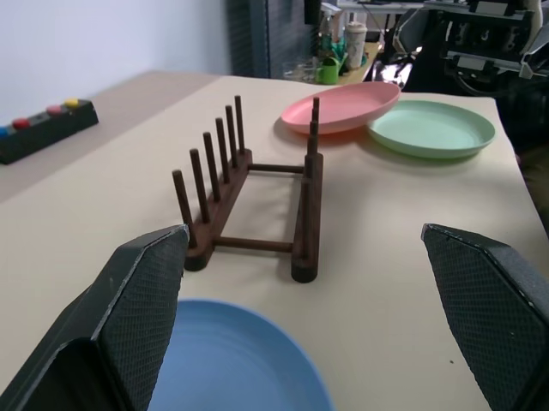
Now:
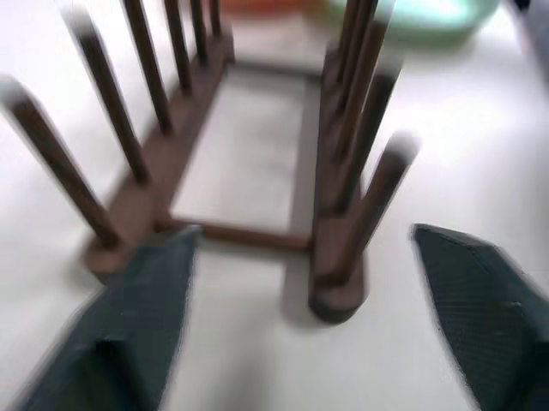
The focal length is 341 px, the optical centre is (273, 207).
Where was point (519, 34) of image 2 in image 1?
[509, 158]
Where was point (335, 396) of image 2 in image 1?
[347, 318]
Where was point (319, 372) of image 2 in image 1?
[340, 308]
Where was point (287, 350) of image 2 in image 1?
[325, 297]
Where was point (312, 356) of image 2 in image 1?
[338, 301]
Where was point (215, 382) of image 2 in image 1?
[289, 303]
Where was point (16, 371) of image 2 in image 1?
[201, 288]
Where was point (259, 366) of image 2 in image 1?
[311, 301]
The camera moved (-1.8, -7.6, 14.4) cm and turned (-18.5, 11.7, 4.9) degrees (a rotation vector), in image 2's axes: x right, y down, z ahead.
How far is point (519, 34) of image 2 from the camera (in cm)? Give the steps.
Match in image 1: (509, 158)
Lens distortion: small
Corrected for the turn = (509, 158) rotated by (18.5, -11.7, -4.9) degrees = (427, 31)
Parallax in x = 427 - 519 = -92 px
Pixels from centre = 427 - 273 = 154 px
Depth = (focal length * move right - pixels from centre * move ahead) / parallax = (341 * (-1.8) - 154 * 14.4) / (-92) = (-613.8 - 2217.6) / (-92) = -2831.4 / (-92) = 30.8 cm
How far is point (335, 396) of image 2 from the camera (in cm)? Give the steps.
Match in image 1: (347, 318)
Lens distortion: small
Corrected for the turn = (347, 318) rotated by (18.5, -11.7, -4.9) degrees = (278, 199)
Parallax in y = 199 - 396 = -197 px
Pixels from centre = 199 - 207 = -8 px
Depth = (focal length * move down - pixels from centre * move ahead) / parallax = (341 * (-7.6) - (-8) * 14.4) / (-197) = (-2591.6 - (-115.2)) / (-197) = -2476.4 / (-197) = 12.6 cm
